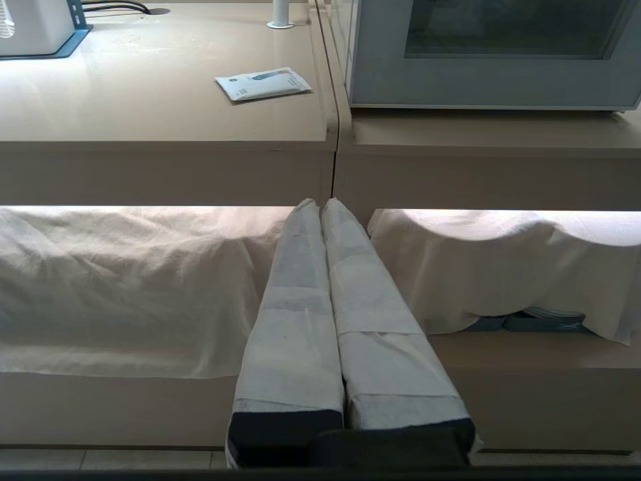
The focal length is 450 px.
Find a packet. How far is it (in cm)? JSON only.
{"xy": [279, 81], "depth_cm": 66.8}
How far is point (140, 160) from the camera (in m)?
0.562
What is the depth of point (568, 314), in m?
0.899
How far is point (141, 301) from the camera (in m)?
0.865
